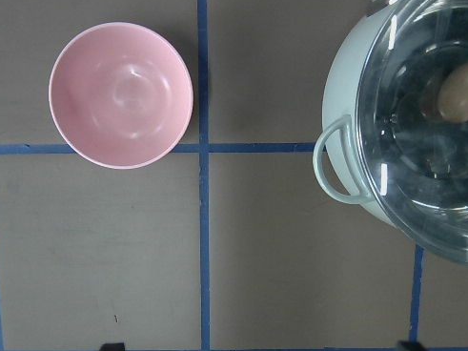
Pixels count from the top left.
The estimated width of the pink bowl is 0.134 m.
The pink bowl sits 0.457 m from the camera.
